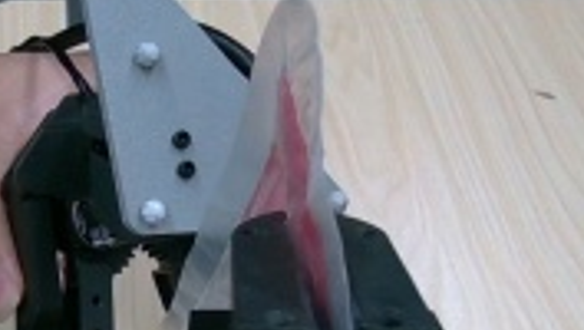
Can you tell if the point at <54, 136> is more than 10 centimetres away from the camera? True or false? True.
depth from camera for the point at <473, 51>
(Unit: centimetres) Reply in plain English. Looking through the camera, the point at <473, 51> is about 53.6 centimetres away.
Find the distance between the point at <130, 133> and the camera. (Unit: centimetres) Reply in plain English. The estimated depth of the point at <130, 133> from the camera is 16.6 centimetres.
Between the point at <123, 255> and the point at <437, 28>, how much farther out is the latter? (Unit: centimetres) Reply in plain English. Behind the point at <123, 255>, at a greater camera distance, sits the point at <437, 28>, by 33.3 centimetres.
